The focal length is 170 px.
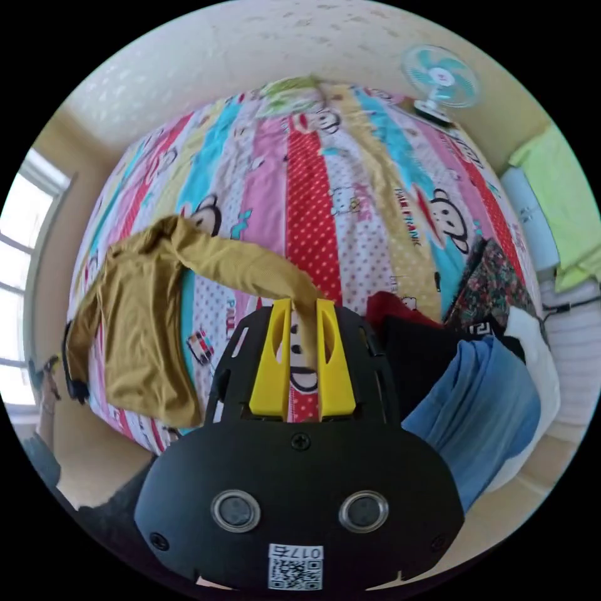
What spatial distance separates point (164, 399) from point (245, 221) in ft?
1.520

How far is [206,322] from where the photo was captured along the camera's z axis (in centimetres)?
34.9

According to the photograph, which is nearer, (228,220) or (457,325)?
(457,325)

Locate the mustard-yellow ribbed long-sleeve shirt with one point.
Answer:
(134, 326)

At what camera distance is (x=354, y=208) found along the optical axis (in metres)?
0.331

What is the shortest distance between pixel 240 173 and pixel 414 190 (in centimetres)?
47.3

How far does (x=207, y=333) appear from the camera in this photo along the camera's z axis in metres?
0.345

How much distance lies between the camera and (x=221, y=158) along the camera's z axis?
40.4 cm

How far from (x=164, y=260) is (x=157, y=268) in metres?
0.028

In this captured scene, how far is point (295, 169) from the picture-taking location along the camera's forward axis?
368 millimetres

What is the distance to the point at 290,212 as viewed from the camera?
35.0cm

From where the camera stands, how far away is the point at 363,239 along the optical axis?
32.3cm

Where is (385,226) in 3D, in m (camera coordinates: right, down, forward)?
(0.180, -0.171, 0.322)

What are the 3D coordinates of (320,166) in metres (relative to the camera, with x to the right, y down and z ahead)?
(0.051, -0.361, 0.361)

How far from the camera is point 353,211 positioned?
0.330m

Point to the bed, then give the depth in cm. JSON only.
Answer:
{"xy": [350, 188], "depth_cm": 33.7}

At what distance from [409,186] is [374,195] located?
0.130m
